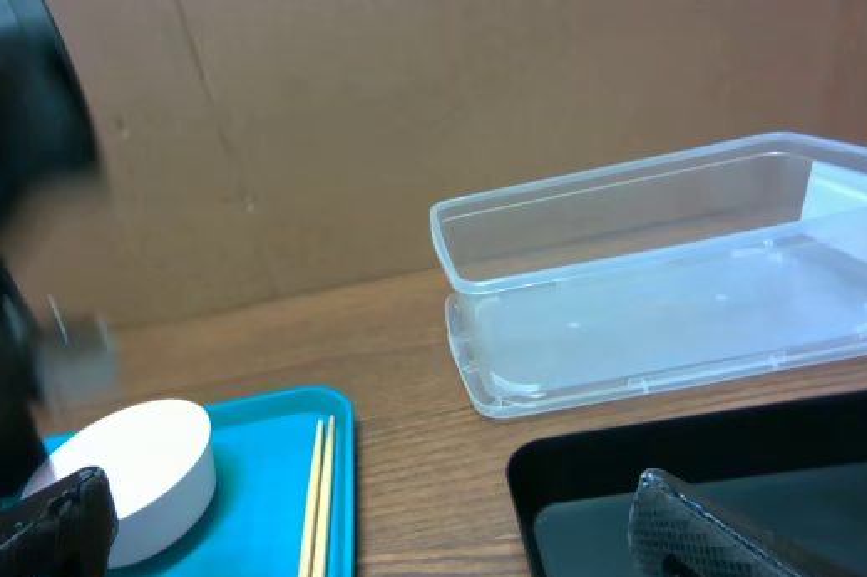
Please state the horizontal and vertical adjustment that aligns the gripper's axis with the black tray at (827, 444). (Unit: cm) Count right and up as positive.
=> [24.0, -11.6]
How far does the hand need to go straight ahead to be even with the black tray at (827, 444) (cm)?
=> 15.6
